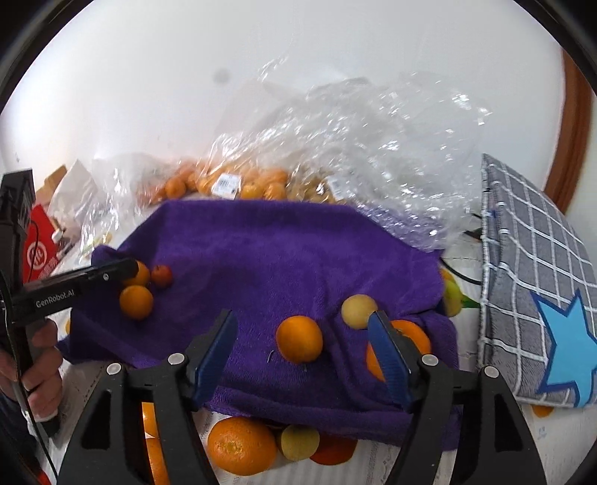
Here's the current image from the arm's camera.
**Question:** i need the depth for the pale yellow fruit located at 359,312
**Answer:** 6.1 inches

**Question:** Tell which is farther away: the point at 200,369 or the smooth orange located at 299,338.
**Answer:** the smooth orange located at 299,338

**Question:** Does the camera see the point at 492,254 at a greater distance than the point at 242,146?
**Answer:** nope

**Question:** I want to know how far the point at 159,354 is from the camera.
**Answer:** 5.8 inches

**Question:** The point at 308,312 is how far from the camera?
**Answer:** 7.0 inches

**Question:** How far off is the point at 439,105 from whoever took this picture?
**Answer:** 5.9 inches

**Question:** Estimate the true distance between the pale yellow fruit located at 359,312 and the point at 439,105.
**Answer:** 7.8 inches

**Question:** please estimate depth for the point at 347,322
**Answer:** 6.2 inches

